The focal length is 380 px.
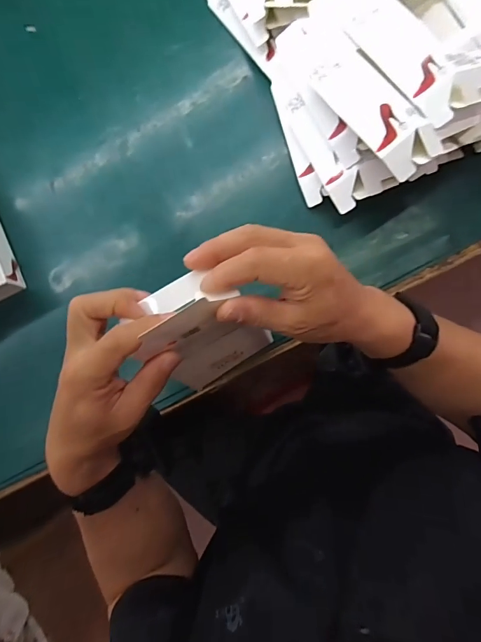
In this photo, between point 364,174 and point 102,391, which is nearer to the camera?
point 102,391

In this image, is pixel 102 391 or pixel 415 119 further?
pixel 415 119

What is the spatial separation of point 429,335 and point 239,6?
1.502 ft

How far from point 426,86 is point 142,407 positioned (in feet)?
1.285

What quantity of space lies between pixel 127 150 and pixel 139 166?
0.098 ft

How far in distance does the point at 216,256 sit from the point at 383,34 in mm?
313

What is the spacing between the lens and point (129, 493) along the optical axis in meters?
0.352

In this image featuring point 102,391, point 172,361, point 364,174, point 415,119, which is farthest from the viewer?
point 364,174

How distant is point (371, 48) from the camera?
0.388m

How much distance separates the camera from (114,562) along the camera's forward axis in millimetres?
362

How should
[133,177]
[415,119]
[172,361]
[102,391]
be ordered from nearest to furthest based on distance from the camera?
[102,391] < [172,361] < [415,119] < [133,177]

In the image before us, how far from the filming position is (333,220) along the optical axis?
465mm

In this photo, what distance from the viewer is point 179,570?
1.235 ft

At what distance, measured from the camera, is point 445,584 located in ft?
0.642

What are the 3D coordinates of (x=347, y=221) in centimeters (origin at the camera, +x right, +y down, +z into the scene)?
(13.2, -12.3, 46.6)

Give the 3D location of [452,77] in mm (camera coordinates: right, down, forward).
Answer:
(195, -225, 348)

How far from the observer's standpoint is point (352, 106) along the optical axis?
1.251 ft

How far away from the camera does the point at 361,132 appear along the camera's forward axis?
378mm

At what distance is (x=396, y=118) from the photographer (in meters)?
0.363

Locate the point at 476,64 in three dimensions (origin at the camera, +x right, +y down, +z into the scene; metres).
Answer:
(0.221, -0.241, 0.355)

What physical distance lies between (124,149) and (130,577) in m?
0.501

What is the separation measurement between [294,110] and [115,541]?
0.502 meters

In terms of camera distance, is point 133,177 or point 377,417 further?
point 133,177
